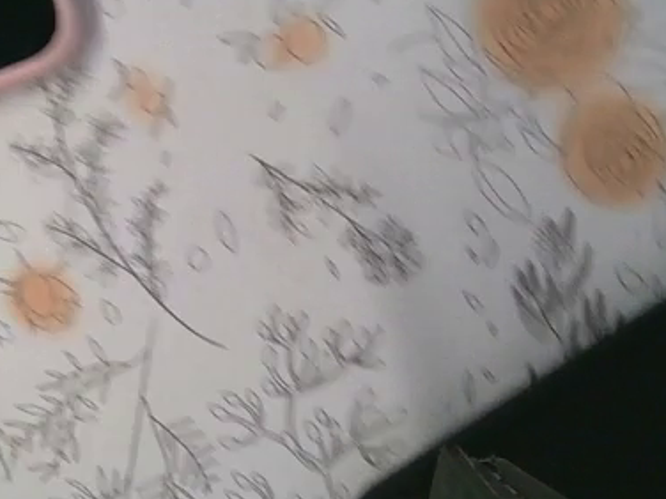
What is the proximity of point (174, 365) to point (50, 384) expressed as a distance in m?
0.039

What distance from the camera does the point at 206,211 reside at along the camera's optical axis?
218mm

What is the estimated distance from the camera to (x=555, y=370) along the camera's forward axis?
0.726 feet

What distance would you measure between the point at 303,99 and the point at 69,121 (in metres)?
0.069

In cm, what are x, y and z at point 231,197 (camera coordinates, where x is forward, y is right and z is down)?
(21.8, -3.0, -1.5)

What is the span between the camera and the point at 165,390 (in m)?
0.219

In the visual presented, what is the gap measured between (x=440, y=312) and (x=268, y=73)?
82mm

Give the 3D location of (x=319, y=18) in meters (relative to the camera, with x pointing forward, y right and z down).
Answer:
(0.218, -0.004, -0.065)

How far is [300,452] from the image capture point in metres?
0.220

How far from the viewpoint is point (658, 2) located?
220 millimetres

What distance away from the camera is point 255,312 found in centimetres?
21.9

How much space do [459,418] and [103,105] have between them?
135 millimetres

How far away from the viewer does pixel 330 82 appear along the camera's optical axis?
0.218m

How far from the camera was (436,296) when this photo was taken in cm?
22.0

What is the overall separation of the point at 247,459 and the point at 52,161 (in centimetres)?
10.5

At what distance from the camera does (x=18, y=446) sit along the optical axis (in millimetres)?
218

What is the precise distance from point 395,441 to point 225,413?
4.8 cm

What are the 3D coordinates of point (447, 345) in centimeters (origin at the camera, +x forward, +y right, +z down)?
(22.1, 3.0, 2.7)
